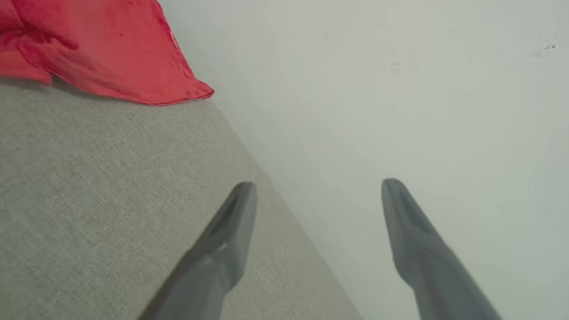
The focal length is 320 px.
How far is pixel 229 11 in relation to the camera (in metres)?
0.585

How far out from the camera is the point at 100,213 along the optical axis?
22.3 cm

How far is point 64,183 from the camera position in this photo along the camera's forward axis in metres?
0.214

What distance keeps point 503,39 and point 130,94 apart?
0.597 metres

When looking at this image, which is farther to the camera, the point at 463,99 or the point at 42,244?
the point at 463,99

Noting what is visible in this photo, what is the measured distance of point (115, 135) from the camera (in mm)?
265

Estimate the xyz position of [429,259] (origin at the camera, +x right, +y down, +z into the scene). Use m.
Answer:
(0.034, 0.024, 0.070)

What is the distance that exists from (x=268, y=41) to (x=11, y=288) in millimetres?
520

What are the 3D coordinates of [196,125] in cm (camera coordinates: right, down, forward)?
(-9.7, -3.9, 37.7)

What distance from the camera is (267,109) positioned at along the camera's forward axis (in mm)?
641

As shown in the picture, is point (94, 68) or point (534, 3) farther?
point (534, 3)

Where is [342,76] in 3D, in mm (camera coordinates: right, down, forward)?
(109, -158, 594)

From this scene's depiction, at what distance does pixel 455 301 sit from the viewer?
0.060 metres

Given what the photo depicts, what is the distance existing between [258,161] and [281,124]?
0.097 m

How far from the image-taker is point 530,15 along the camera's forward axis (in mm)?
500

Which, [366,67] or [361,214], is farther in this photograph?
[361,214]

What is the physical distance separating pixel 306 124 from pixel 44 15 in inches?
18.35

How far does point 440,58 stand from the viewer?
0.553m

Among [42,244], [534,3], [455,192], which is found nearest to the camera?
[42,244]

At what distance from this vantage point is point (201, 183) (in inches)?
12.89

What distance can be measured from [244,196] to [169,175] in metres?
0.211

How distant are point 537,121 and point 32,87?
74.9 cm

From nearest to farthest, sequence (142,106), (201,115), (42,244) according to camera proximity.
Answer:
(42,244) < (142,106) < (201,115)
